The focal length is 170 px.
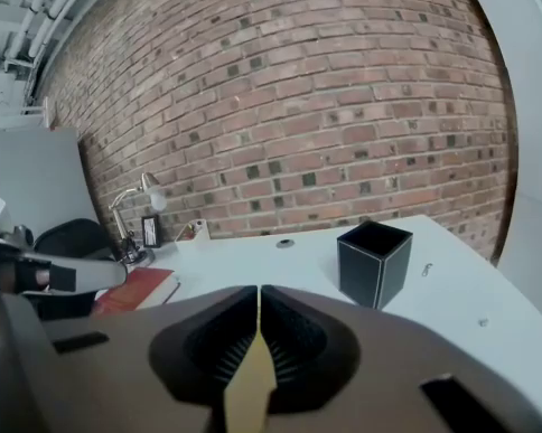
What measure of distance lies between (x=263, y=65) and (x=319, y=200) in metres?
0.467

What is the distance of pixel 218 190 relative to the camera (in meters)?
0.579

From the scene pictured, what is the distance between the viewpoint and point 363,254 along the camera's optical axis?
0.221 meters

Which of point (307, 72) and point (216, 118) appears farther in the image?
point (216, 118)

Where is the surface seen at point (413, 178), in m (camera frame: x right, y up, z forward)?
(0.470, 0.115, 0.462)

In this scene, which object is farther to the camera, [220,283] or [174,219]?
[174,219]

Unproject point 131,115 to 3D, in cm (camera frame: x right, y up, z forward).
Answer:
(-59.6, 42.7, 51.5)

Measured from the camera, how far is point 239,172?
21.47 inches

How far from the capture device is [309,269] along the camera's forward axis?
0.384m

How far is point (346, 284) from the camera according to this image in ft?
0.902

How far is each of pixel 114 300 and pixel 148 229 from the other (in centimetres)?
45.4

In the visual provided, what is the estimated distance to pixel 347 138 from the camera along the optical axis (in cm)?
45.7

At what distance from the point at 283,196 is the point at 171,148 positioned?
0.457m

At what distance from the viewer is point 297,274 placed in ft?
1.237

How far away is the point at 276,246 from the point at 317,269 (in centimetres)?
16.3

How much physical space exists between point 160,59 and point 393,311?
99.8cm

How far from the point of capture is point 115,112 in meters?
0.516

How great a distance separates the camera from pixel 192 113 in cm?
49.0

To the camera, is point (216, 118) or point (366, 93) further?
point (216, 118)

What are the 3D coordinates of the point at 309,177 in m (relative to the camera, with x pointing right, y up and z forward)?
(0.122, 0.121, 0.517)

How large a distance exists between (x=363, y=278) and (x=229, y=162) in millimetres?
494
